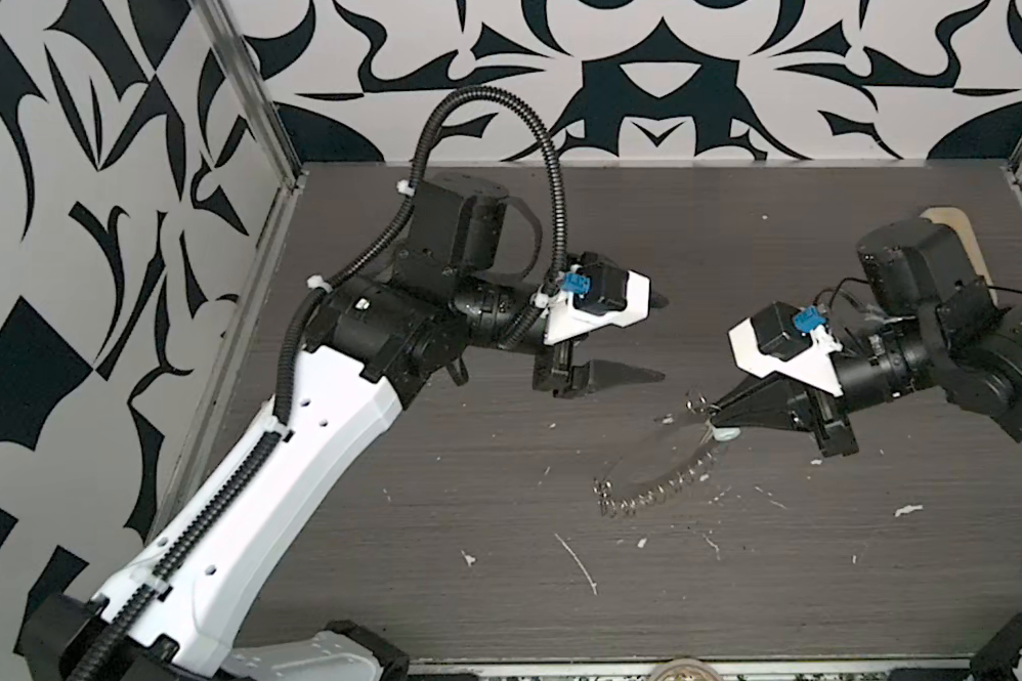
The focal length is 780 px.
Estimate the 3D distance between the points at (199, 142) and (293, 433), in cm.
73.3
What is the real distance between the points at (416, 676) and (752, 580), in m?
0.359
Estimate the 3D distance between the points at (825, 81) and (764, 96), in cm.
9.3
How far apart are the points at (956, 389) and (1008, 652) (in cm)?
30.9
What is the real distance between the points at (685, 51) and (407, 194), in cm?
65.9
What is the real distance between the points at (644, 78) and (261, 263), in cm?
64.4
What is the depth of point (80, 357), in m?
0.813
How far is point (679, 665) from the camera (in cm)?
76.8
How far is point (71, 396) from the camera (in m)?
0.791
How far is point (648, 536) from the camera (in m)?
0.872
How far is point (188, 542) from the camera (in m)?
0.410
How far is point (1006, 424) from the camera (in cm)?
50.7
